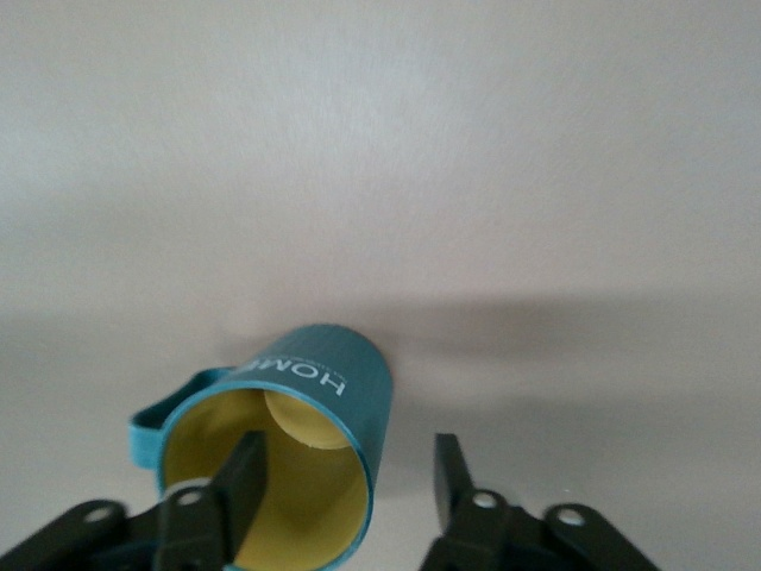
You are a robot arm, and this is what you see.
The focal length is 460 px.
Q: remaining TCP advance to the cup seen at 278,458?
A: Approximately 6.7 cm.
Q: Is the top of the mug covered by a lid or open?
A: It is open, with no lid on it.
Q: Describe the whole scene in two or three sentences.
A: A teal mug with a yellow inside and white lettering is on a plain, pale surface. Two black gripper fingers reach in from the bottom of the view, one of them in front of the mug's opening. Soft shadows fall across the surface behind the mug.
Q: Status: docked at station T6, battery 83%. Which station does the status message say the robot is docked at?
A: Station T6
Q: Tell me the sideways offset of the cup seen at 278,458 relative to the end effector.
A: Left by 4.2 cm.
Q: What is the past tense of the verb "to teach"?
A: The past tense of "to teach" is "taught".
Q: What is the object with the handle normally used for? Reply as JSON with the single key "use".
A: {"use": "holding drinks such as coffee or tea"}
